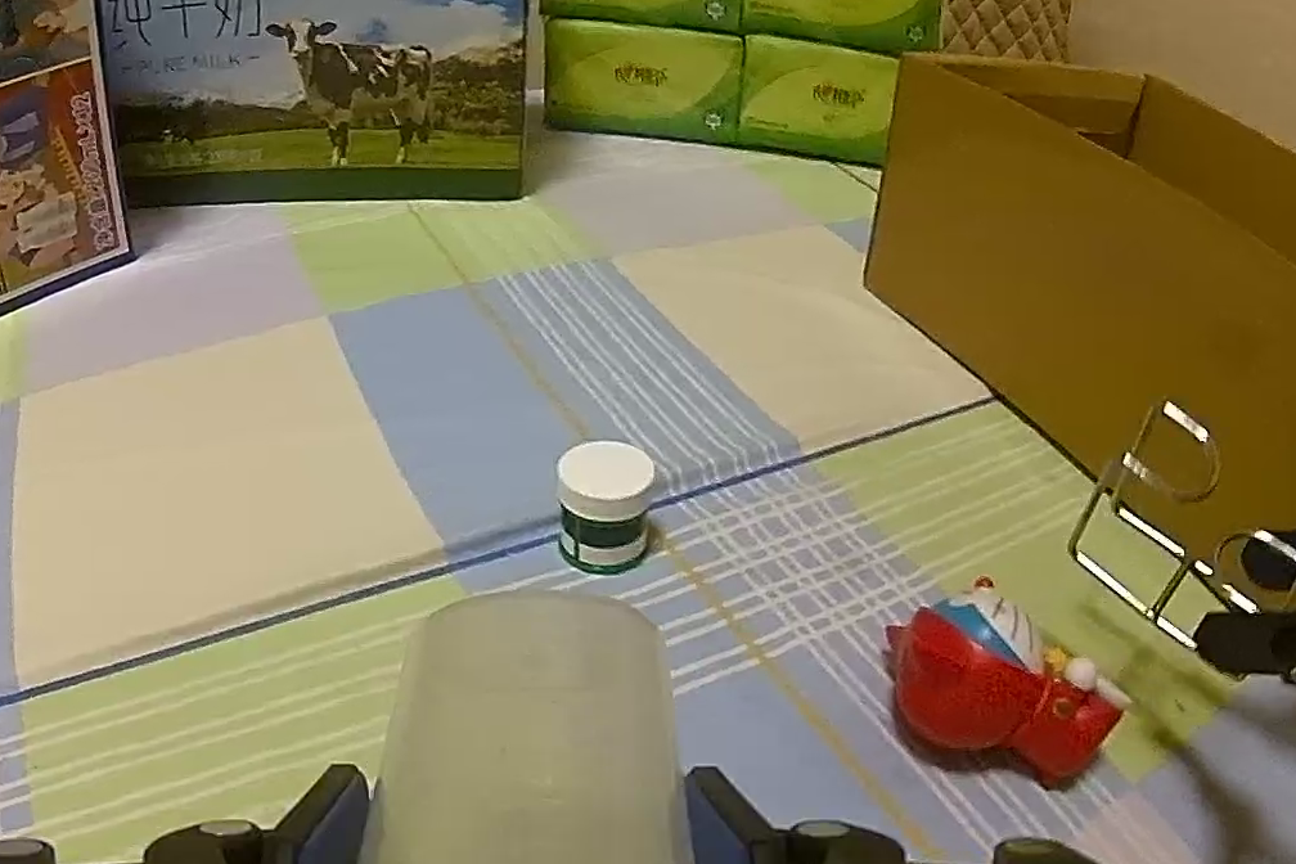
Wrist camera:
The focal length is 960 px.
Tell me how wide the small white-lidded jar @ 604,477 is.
Approximately 2.7 centimetres.

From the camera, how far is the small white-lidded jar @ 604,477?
Approximately 30.2 centimetres.

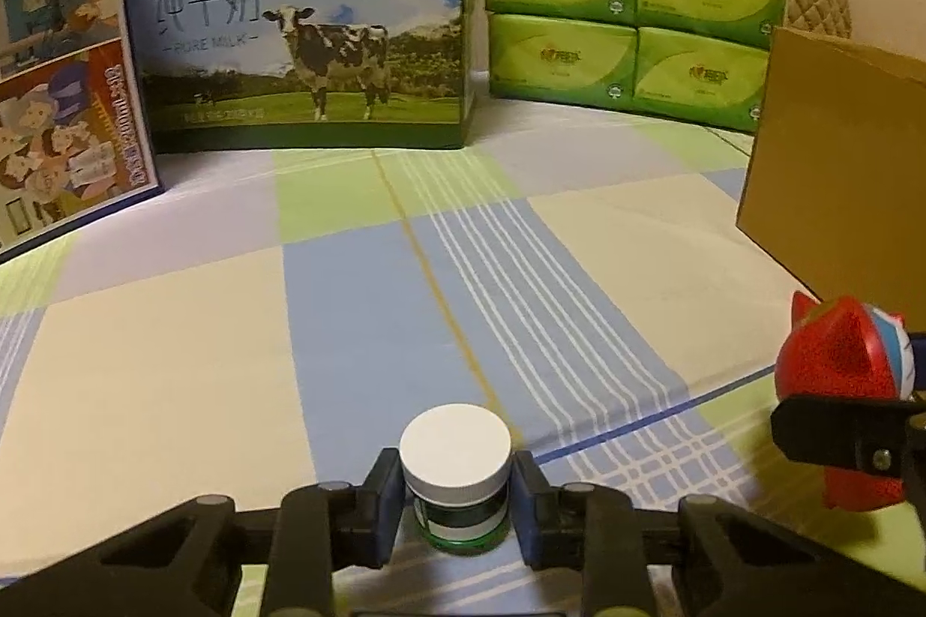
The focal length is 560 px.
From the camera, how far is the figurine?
Approximately 12.1 centimetres.

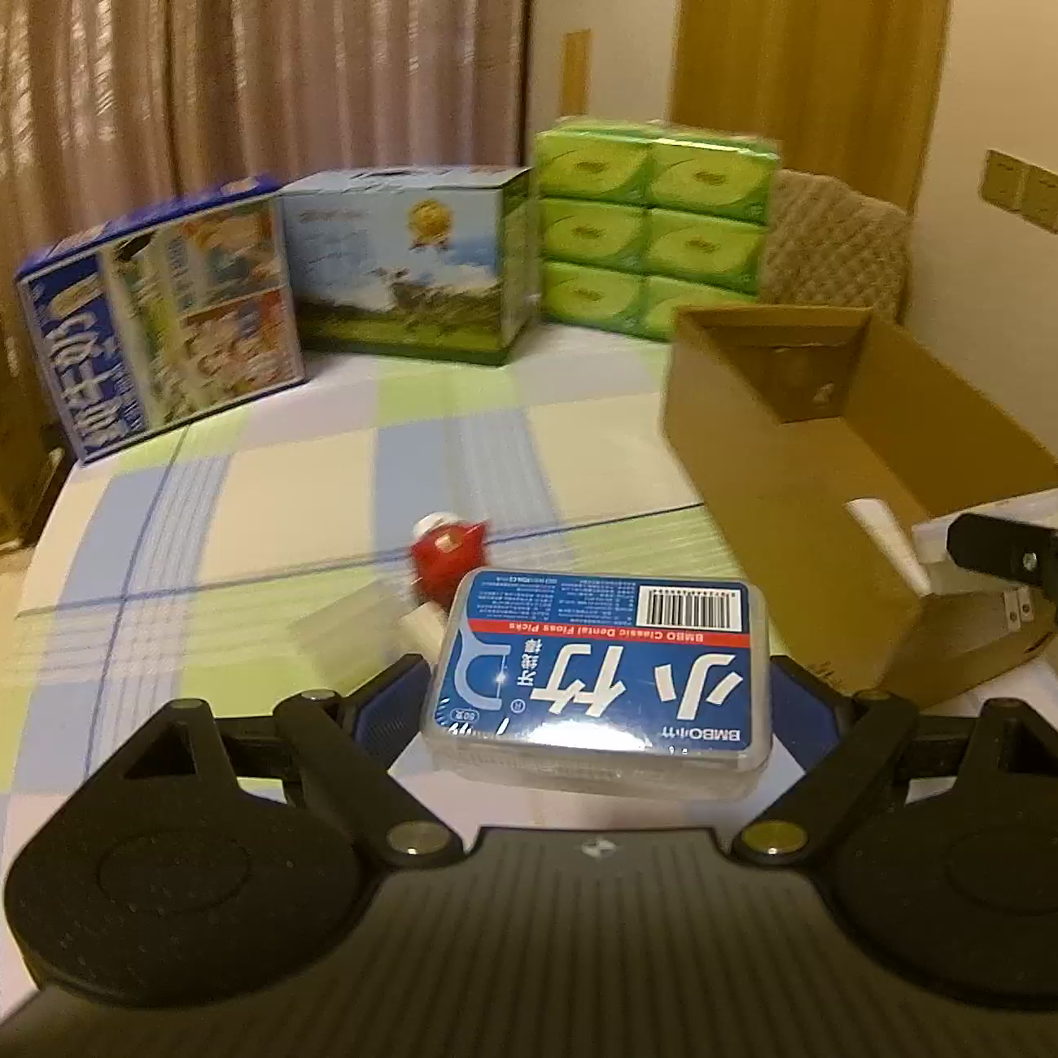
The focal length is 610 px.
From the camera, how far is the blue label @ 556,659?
Approximately 13.9 centimetres.

